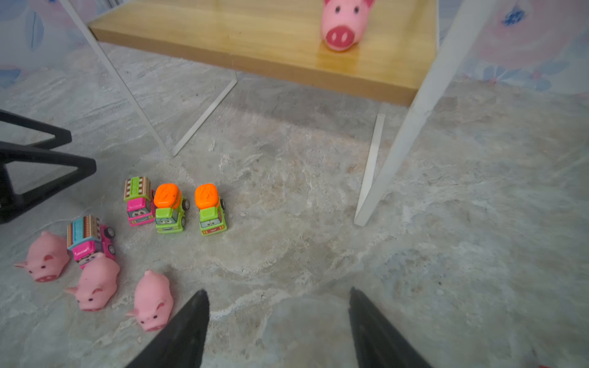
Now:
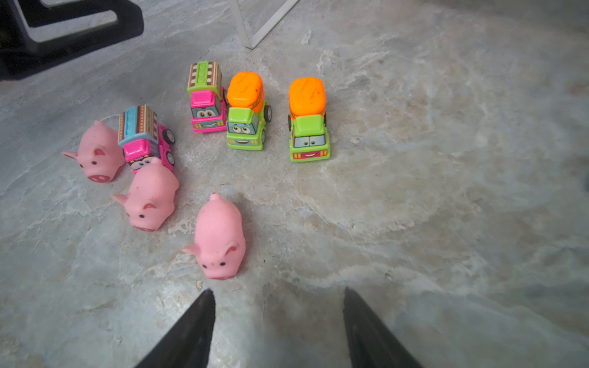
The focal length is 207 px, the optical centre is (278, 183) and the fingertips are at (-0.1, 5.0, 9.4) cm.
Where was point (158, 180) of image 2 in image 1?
[103, 269]
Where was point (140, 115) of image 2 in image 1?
[86, 223]
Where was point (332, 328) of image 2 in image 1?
[232, 339]
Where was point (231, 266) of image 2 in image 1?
[162, 317]
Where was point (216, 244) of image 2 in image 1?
[150, 304]
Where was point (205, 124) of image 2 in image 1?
[139, 220]
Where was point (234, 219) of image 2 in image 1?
[164, 284]
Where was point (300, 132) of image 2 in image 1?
[203, 219]
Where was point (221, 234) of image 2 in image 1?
[154, 296]
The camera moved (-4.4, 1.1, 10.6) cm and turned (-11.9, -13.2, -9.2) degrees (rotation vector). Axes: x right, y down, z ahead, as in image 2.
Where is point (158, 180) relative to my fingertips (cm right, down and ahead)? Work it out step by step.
Match in image 1: (103, 269)
Lens distortion: small, but non-square pixels can throw off triangulation
Estimated depth ~ 15.2 cm
Right of the camera = (x - centre x) * depth / focal length = (158 - 278) * 15.2 / 207 = -8.8 cm
Down from the camera = (y - centre y) * depth / focal length = (180 - 183) * 15.2 / 207 = -0.2 cm
Offset = (right, down, depth) - fingertips = (-8.8, -0.2, 15.2) - (-0.1, 5.0, 9.4) = (-8.7, -5.2, 5.8) cm
Between the fingers? no
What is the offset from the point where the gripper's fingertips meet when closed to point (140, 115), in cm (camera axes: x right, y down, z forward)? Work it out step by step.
Match in image 1: (86, 223)
Lens distortion: small, but non-square pixels can throw off triangulation
Estimated depth ~ 16.4 cm
Right of the camera ~ -10.9 cm
Down from the camera ~ -5.0 cm
Offset = (right, down, depth) - fingertips = (-10.9, -5.0, 16.4) - (-0.1, 5.0, 9.4) = (-10.8, -10.0, 7.0) cm
Between the fingers? no
